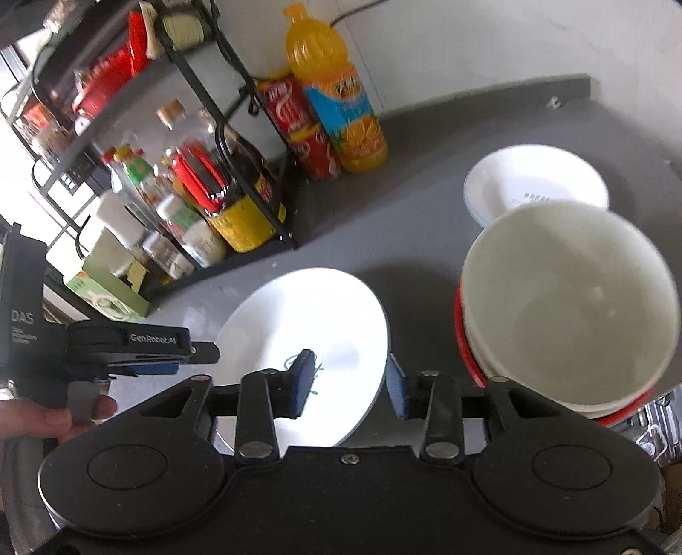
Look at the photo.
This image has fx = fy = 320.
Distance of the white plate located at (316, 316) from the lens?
Approximately 0.336 meters

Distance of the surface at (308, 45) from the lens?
Approximately 0.313 meters

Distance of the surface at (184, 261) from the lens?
Approximately 0.476 meters

